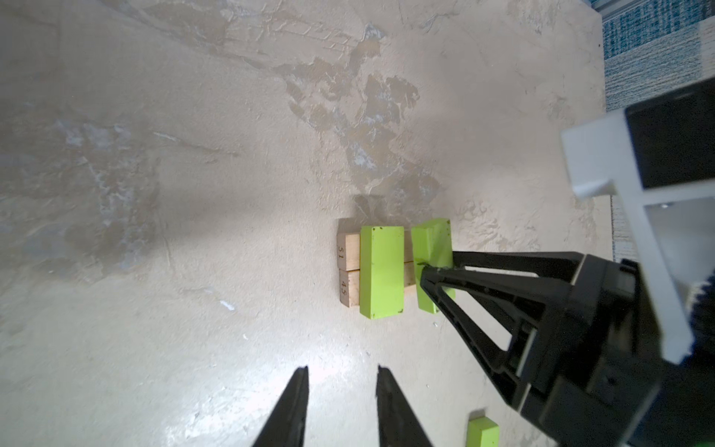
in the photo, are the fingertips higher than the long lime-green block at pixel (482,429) yes
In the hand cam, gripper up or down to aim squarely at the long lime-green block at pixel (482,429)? down
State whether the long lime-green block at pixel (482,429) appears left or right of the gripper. right
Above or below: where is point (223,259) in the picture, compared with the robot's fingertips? above
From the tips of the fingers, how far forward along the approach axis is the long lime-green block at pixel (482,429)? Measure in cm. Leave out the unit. 7.4
